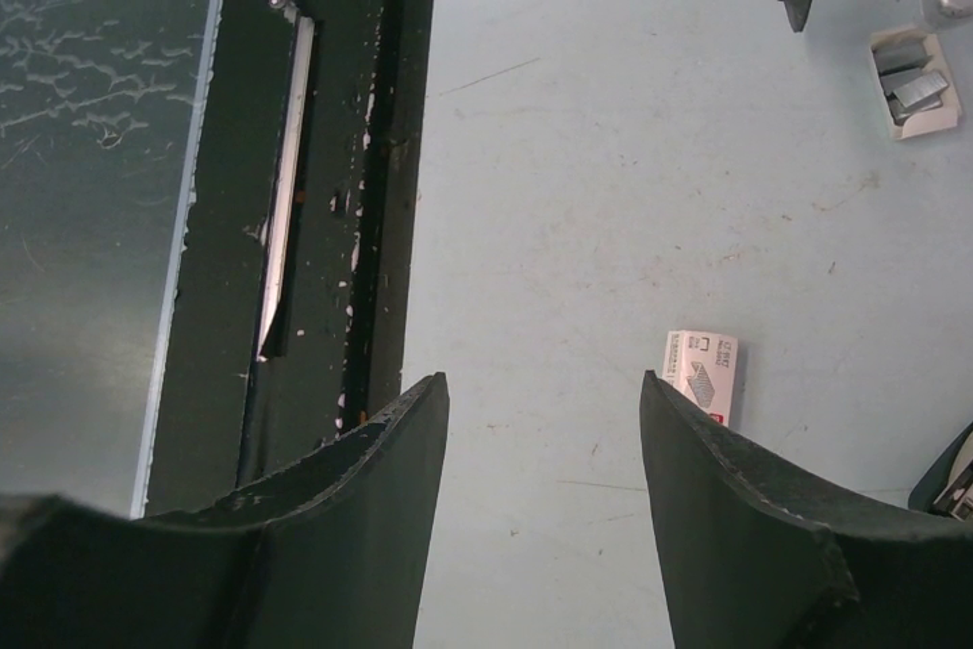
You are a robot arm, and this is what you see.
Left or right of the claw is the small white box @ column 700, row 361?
For the small white box @ column 700, row 361, it's right.
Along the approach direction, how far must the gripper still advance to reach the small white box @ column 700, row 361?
9.4 cm forward.
